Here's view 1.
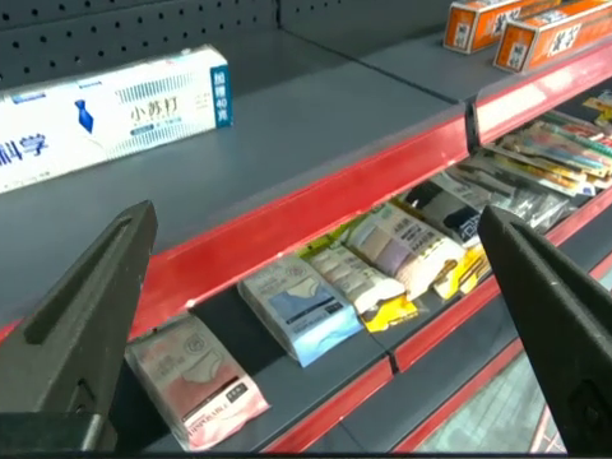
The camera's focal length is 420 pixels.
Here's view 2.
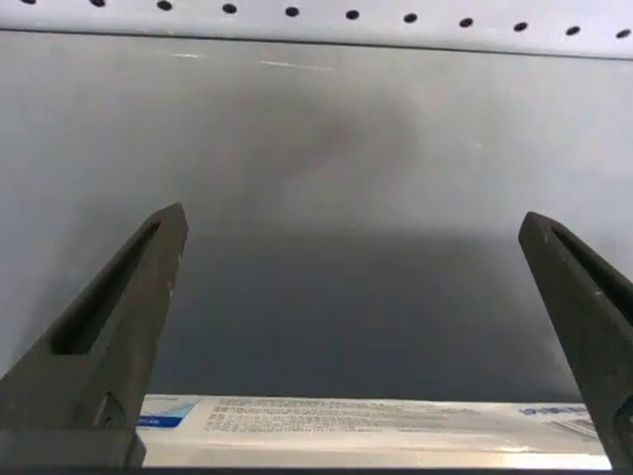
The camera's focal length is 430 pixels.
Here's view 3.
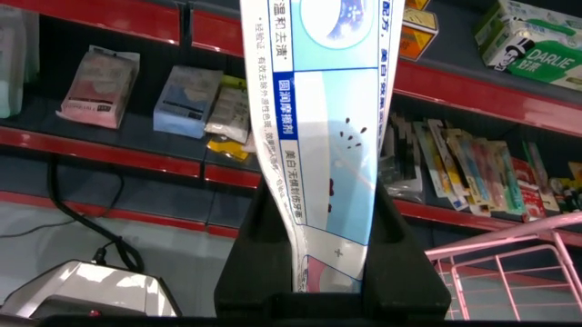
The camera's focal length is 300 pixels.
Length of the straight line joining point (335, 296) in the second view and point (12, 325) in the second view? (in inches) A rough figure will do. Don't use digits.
four inches
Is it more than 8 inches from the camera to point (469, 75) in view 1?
yes
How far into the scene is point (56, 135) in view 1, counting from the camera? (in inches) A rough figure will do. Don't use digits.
eleven inches
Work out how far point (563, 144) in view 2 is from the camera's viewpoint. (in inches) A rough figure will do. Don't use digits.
seven inches
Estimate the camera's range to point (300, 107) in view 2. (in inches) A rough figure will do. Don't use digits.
seven inches
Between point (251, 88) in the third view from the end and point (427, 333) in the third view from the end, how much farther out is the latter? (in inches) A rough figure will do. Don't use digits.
twelve inches
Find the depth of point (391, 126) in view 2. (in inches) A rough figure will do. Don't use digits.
seven inches
